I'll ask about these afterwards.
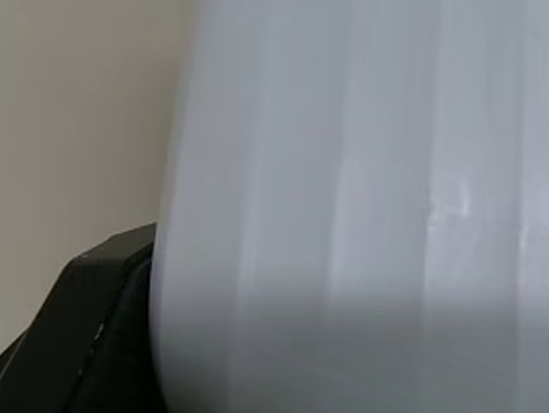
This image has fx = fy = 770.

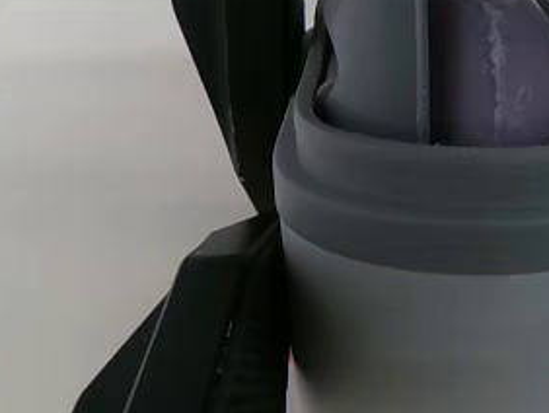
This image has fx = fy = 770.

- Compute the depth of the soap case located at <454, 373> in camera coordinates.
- Maybe 7.8 centimeters.
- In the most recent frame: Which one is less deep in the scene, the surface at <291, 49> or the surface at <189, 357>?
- The surface at <189, 357>, I think.
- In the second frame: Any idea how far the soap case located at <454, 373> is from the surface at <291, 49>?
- My estimate is 5.1 centimeters.
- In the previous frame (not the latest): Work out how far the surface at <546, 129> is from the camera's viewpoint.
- 6.4 centimeters.
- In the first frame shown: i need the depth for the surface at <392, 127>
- Looks like 6.6 centimeters.
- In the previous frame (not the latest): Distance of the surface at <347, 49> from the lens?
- Approximately 6.9 centimeters.
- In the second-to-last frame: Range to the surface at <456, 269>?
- The depth is 6.2 centimeters.
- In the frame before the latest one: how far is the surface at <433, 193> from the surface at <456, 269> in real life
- Estimated: 0.7 centimeters.
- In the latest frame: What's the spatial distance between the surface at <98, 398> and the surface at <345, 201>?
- Roughly 2.8 centimeters.
